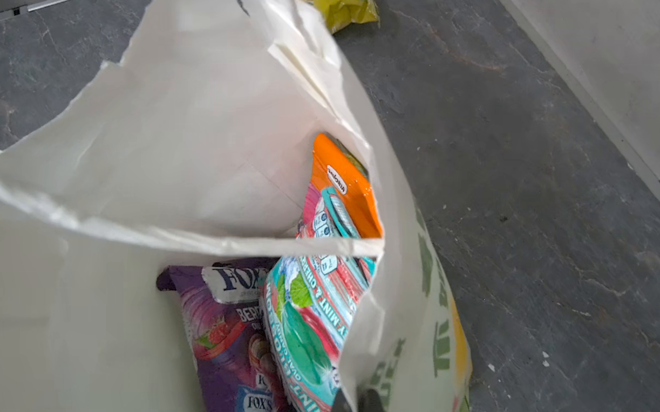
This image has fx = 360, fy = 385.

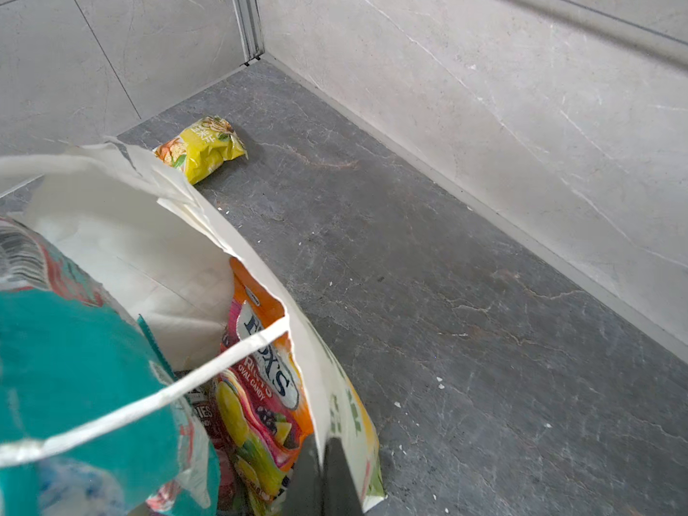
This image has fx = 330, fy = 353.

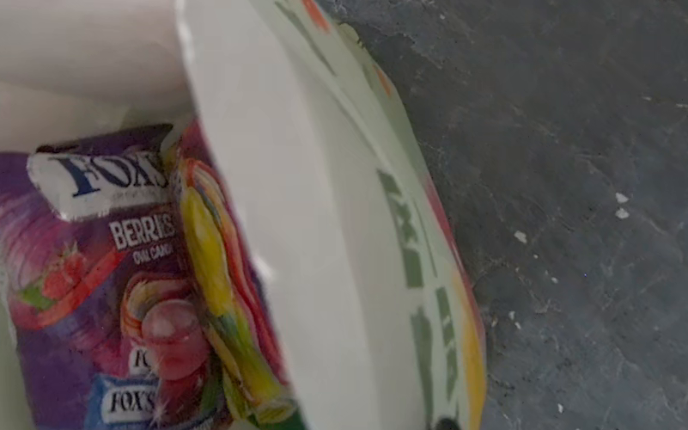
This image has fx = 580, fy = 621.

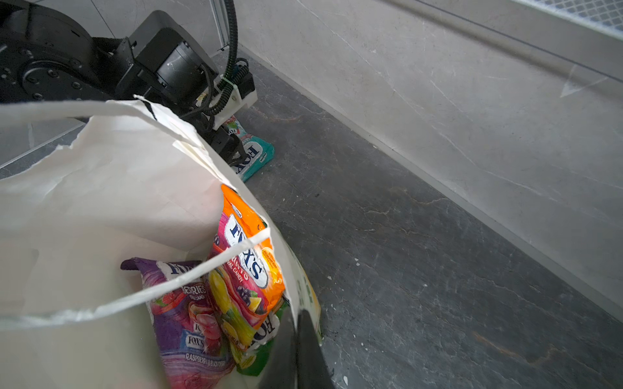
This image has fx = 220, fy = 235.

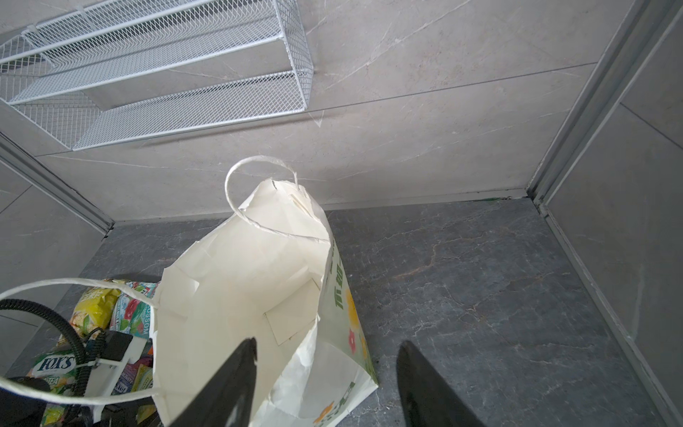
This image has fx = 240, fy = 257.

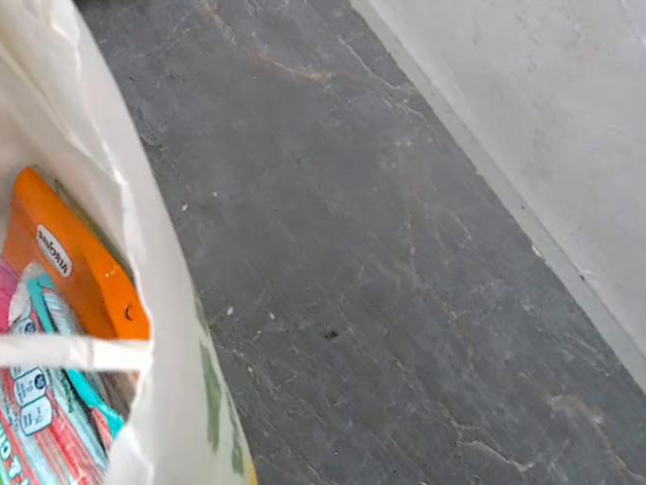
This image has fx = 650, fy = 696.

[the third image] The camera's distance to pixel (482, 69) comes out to 293 mm.
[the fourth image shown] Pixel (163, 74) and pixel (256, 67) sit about 441 mm from each other.
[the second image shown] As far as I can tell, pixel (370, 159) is 516 mm from the camera.
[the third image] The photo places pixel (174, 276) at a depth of 235 mm.
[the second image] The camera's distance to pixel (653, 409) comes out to 339 mm.
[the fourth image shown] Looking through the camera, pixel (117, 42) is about 218 mm away.
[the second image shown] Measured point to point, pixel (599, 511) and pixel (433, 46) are 486 mm apart.
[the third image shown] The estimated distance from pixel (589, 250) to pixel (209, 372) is 184 mm.
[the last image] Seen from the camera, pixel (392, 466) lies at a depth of 396 mm.
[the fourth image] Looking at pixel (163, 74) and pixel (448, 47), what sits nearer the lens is pixel (163, 74).
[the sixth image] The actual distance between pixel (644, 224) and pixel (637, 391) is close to 96 mm.
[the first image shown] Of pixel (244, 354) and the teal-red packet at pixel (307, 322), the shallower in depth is the teal-red packet at pixel (307, 322).
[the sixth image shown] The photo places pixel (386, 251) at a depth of 462 mm.
